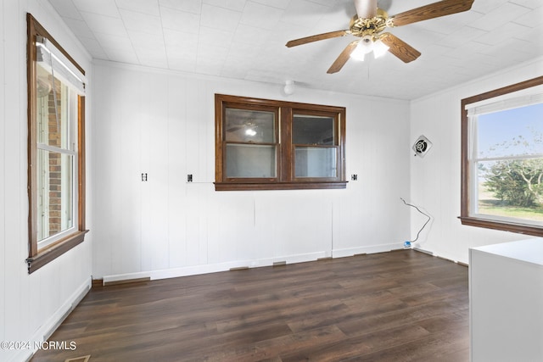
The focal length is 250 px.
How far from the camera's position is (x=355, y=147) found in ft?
13.7

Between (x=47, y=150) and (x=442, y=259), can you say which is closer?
(x=47, y=150)

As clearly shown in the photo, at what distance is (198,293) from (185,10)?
8.87 ft

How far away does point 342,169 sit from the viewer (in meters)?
4.07

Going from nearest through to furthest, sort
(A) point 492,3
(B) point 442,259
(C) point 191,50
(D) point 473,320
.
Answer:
(D) point 473,320, (A) point 492,3, (C) point 191,50, (B) point 442,259

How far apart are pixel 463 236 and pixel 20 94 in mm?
5101

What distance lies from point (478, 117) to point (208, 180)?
3849 millimetres

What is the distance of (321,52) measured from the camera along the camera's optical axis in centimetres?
274

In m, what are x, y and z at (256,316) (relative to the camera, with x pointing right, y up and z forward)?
(-0.13, -1.22, 2.26)

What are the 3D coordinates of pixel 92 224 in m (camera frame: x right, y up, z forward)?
(-2.07, -0.50, 2.92)

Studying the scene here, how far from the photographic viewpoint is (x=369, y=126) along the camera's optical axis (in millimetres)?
4266

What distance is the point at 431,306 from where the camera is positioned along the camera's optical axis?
7.98 ft

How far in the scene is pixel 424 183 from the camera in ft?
14.0

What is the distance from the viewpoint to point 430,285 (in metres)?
2.93

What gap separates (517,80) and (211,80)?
3822 millimetres

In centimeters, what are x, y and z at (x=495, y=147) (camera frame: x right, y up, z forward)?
(300, 44, 337)

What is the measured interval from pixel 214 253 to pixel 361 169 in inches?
105

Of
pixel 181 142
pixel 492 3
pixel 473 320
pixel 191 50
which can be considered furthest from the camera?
pixel 181 142

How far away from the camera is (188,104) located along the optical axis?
10.8 feet

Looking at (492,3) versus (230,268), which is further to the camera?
(230,268)

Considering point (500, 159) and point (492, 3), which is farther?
point (500, 159)

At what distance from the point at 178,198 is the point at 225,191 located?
603 millimetres

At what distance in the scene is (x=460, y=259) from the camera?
12.2ft
